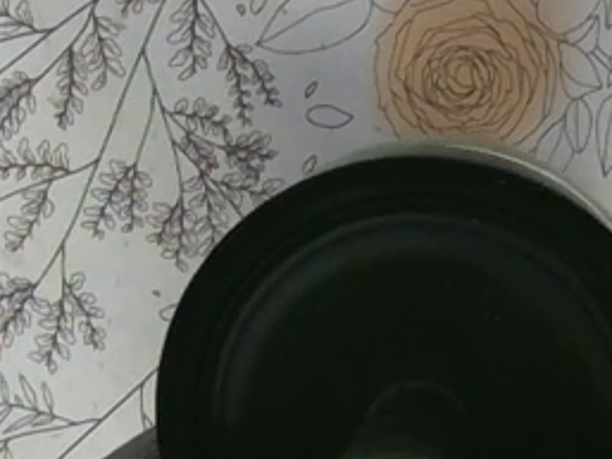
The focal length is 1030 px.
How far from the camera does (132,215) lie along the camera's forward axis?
0.779 ft

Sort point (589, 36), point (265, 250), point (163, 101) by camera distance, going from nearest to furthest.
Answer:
point (265, 250) → point (589, 36) → point (163, 101)

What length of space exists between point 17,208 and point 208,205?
44mm

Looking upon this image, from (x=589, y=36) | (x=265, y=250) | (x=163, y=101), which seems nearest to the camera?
(x=265, y=250)

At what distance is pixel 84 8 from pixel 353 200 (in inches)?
5.42

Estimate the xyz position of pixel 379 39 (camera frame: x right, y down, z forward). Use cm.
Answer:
(1.6, -4.0, 22.2)

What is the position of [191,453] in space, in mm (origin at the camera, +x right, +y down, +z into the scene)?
(-13, 25, 117)

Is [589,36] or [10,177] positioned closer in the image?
[589,36]

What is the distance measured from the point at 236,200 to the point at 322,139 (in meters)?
0.02

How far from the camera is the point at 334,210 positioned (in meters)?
0.12

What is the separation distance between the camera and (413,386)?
0.359 ft

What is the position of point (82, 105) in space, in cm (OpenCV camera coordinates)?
(-4.8, -2.7, 23.7)

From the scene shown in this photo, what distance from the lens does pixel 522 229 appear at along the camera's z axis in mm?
111

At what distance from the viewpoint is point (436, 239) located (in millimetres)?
112

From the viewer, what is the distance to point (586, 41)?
21.2 centimetres

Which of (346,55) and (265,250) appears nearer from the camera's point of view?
(265,250)

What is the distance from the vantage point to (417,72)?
0.723 ft

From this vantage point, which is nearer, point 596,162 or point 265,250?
point 265,250

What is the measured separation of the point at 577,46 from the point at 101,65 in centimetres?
10.3

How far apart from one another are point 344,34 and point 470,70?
28 millimetres

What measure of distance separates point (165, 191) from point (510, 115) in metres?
0.08

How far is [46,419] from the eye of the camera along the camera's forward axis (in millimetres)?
247

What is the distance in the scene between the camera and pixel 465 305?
0.11 metres
